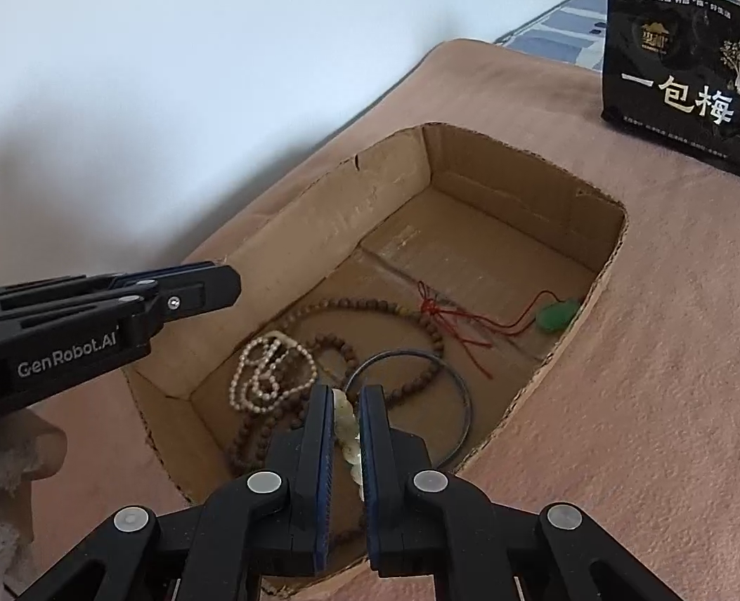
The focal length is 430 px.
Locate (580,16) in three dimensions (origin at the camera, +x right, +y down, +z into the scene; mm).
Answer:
(395, -510, 594)

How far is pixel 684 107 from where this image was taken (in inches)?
10.85

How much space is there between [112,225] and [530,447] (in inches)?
13.56

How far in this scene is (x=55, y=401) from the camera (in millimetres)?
292

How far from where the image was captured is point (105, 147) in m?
0.28

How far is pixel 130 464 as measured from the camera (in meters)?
0.25

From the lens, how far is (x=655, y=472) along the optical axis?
17.5cm

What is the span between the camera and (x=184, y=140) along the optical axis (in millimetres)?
325

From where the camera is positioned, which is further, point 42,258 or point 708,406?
point 42,258

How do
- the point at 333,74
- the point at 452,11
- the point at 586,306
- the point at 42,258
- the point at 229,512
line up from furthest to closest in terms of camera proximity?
1. the point at 452,11
2. the point at 333,74
3. the point at 42,258
4. the point at 586,306
5. the point at 229,512

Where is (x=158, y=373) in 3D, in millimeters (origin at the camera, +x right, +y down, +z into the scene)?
(-127, 45, 236)

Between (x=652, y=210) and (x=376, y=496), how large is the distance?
1.035 feet

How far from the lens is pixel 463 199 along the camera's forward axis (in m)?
0.31

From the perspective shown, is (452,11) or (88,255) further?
(452,11)

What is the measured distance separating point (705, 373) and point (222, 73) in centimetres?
42.3

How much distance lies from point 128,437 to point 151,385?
0.07 m

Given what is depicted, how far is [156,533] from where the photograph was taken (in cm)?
6.0
